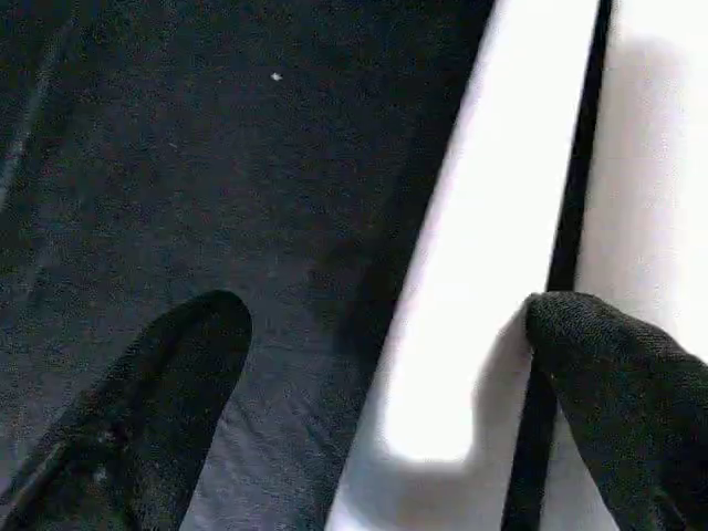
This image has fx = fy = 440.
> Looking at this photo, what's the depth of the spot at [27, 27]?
7.1 in
